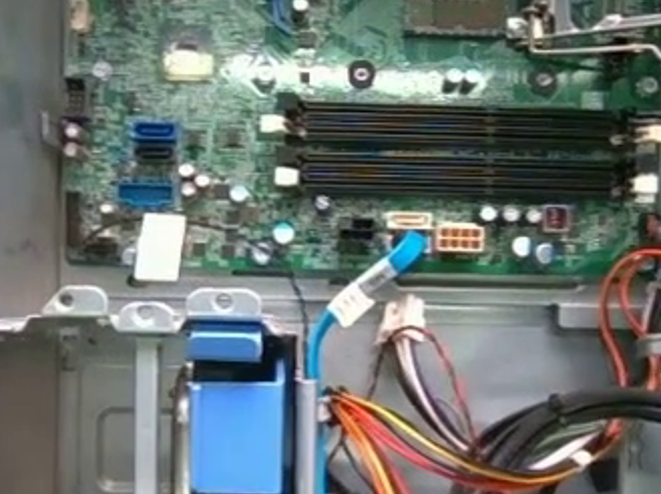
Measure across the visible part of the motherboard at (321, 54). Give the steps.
Real size ~ 24.2 cm
Edge pixels: (69, 54), (659, 54)
Size in the image = 659 - 69 = 590 px
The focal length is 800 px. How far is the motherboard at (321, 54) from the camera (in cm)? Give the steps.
Distance from the camera = focal length * real size / size in the image = 800 * 24.2 / 590 = 32.8 cm
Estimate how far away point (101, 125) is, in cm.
32.1
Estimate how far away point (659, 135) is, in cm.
31.1
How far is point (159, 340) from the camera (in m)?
0.188
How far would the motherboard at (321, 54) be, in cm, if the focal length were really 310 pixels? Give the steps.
Distance from the camera = focal length * real size / size in the image = 310 * 24.2 / 590 = 12.7 cm
